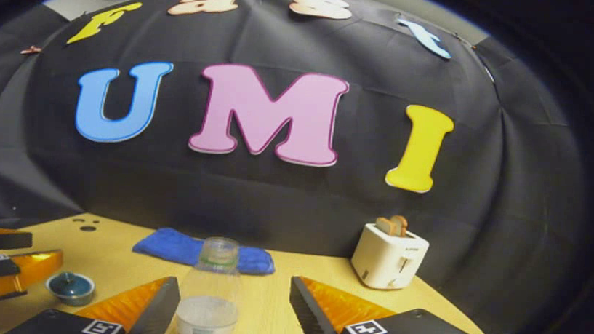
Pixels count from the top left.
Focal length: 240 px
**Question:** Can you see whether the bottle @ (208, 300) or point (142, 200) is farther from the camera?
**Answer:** point (142, 200)

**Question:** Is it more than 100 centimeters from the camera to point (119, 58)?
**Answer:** no

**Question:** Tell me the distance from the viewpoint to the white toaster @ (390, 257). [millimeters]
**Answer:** 572 millimeters

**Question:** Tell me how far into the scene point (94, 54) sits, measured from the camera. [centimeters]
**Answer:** 55.2 centimeters

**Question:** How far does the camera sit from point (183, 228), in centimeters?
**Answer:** 67.0 centimeters

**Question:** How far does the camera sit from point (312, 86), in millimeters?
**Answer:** 695 millimeters

